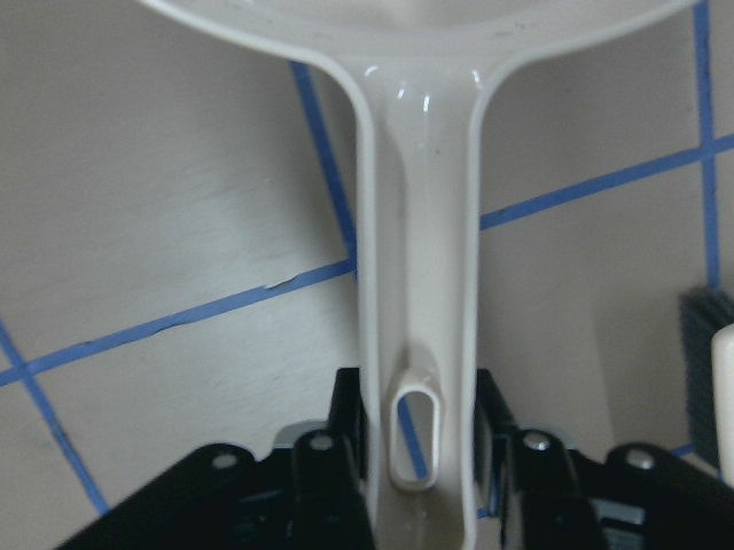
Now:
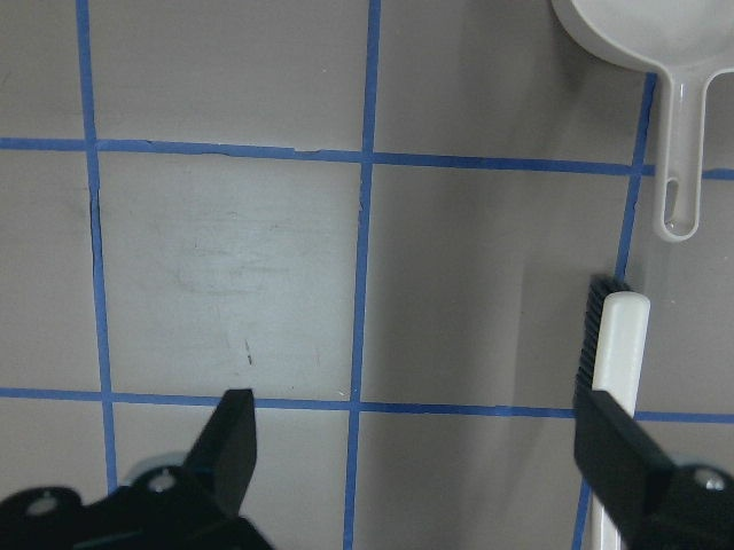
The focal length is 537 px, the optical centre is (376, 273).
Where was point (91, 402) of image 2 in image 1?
out of view
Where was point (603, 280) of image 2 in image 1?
[695, 297]
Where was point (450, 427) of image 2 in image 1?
hidden
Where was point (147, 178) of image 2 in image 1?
[103, 382]
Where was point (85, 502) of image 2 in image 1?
on the gripper
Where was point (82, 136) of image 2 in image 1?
[8, 366]
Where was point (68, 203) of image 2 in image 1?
[27, 441]
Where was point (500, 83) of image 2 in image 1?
[494, 110]
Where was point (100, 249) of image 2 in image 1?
[87, 474]
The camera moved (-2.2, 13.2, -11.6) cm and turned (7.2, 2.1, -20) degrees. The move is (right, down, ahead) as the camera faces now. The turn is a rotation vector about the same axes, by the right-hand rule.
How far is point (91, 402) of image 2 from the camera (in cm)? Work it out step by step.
Same point in image 1: out of view, so can't triangulate
Depth by eye ~ 51.5 cm
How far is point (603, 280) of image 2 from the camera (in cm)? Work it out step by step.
Same point in image 1: (695, 297)
Lens distortion: small
Corrected for the turn = (695, 297) rotated by (-7.2, -2.1, 20) degrees = (638, 469)
Disparity in y = 469 - 280 = 189 px
Pixels from centre = 469 - 273 = 196 px
Depth = (focal length * move down - pixels from centre * move ahead) / disparity = (537 * 13.2 - 196 * (-11.6)) / 189 = (7088.4 - (-2273.6)) / 189 = 9362 / 189 = 49.5 cm
